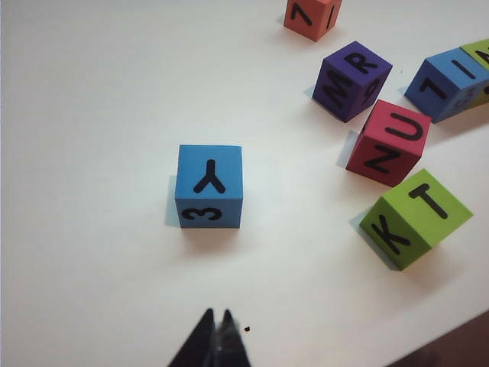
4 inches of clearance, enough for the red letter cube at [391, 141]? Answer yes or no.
Yes
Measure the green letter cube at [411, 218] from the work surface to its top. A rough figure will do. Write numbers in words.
Two inches
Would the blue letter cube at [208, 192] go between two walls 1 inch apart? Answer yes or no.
No
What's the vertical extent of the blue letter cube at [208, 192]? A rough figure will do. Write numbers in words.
Two inches
